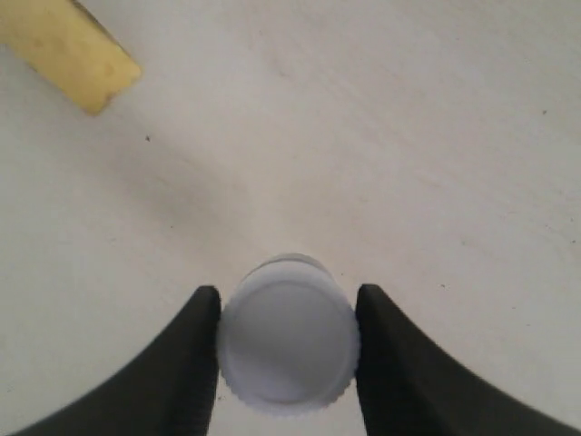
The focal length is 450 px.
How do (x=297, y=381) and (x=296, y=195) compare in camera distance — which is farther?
(x=296, y=195)

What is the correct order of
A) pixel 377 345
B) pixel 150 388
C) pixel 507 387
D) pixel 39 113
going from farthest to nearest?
pixel 39 113, pixel 507 387, pixel 377 345, pixel 150 388

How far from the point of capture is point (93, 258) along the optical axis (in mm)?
215

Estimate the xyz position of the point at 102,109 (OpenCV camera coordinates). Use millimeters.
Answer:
(-90, -43, 218)

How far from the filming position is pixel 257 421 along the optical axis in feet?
0.67

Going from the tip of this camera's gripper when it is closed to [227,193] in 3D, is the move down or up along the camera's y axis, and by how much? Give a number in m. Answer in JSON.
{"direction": "up", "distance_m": 0.035}

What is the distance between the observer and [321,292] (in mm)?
102

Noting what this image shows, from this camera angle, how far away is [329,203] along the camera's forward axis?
209 mm

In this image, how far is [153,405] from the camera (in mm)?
66

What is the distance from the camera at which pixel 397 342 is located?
88 millimetres

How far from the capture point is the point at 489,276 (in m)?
0.20

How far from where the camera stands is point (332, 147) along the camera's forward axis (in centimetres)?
21.0

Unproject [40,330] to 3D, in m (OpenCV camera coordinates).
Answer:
(-0.119, 0.062, 0.215)

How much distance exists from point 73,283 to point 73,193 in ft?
0.14

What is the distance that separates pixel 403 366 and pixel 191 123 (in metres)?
0.17

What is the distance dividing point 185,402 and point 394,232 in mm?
144

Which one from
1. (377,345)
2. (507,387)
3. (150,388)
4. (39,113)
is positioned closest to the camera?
(150,388)

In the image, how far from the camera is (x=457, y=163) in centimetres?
20.6

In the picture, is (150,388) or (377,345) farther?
(377,345)

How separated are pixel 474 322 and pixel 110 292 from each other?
0.17 m

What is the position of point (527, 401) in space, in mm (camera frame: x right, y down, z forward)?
(105, 89, 198)

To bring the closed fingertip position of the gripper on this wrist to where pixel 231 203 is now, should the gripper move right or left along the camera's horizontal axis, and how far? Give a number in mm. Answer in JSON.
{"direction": "left", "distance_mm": 27}

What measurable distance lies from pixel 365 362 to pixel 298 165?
0.399ft

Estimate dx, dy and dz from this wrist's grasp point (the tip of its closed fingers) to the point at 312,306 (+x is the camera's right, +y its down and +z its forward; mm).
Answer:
(6, -7, -18)

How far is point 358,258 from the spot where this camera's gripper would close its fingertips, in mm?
93

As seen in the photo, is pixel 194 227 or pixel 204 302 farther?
pixel 194 227

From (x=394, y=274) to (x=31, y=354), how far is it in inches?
6.91
